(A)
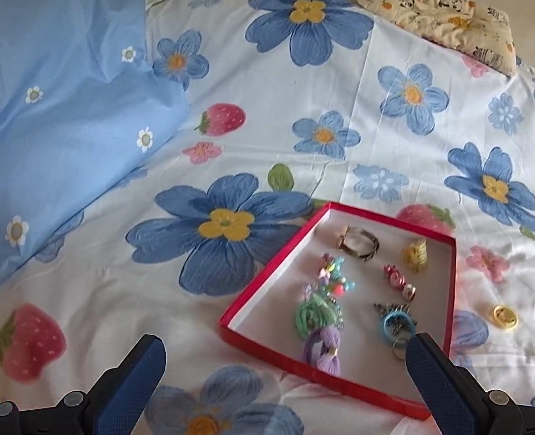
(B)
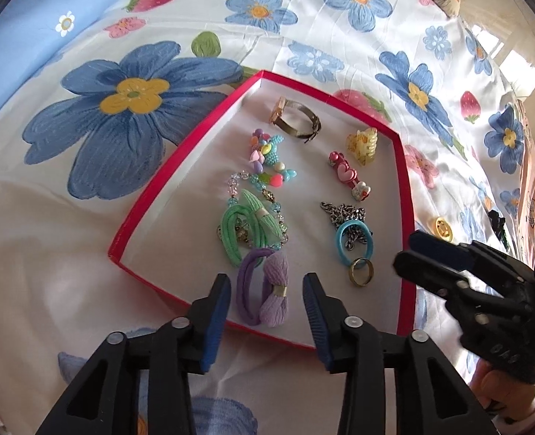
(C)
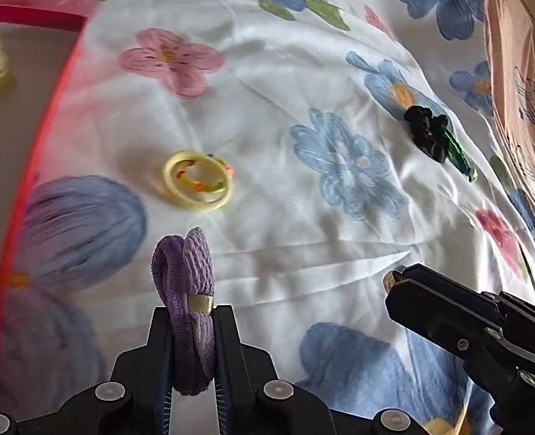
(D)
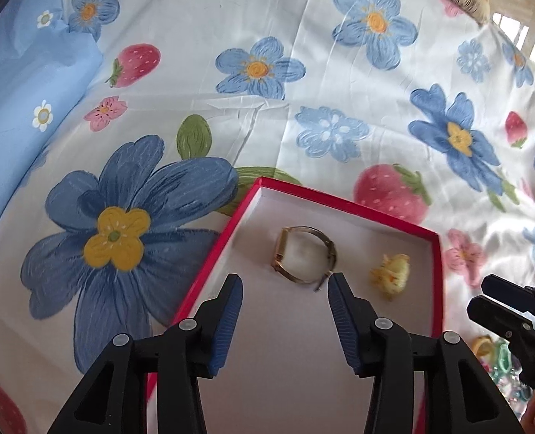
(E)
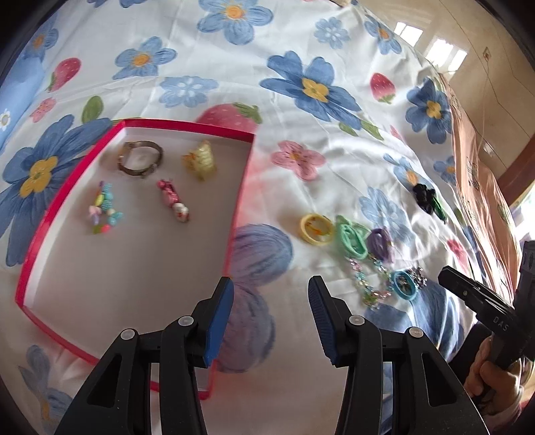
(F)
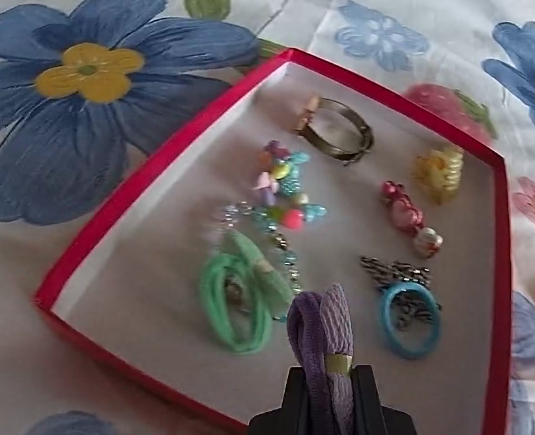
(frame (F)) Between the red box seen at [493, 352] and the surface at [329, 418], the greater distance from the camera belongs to the red box seen at [493, 352].
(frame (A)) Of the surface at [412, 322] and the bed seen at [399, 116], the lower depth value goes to the surface at [412, 322].
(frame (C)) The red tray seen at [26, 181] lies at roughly 13.4 centimeters from the camera.
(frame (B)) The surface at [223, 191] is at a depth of 17.9 centimeters.
